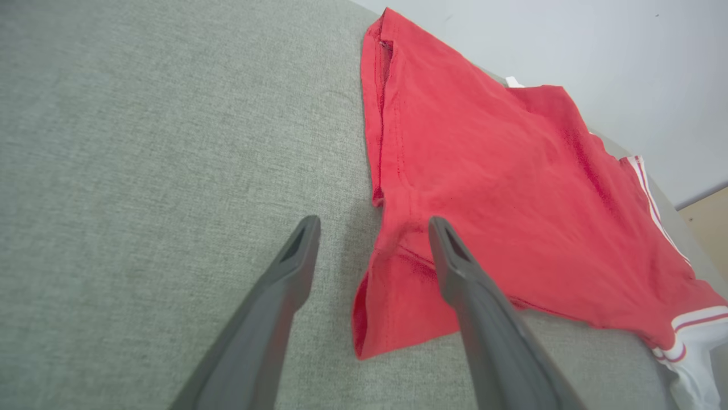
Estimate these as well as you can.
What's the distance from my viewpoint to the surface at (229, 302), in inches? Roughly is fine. The depth is 4 inches.
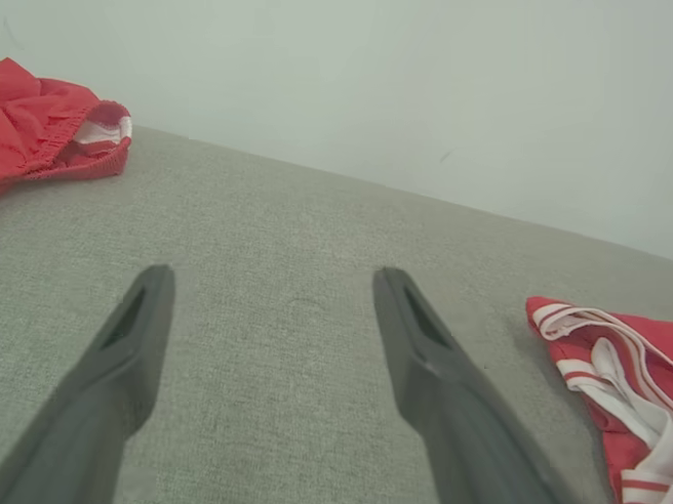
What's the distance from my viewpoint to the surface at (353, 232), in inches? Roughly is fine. The depth is 15 inches.
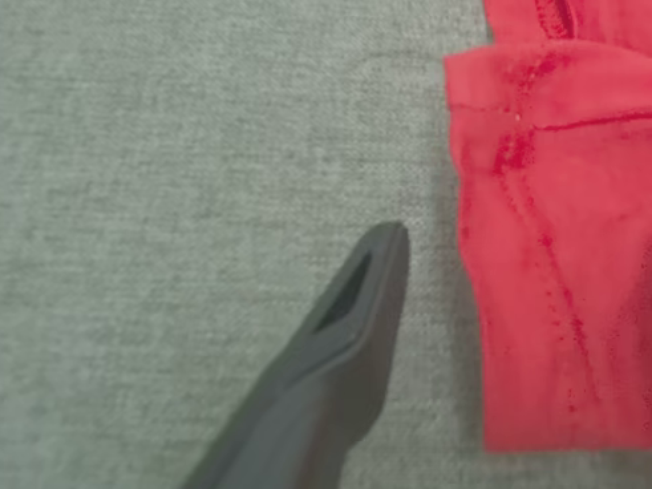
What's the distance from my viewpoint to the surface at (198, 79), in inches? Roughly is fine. The depth is 5 inches.
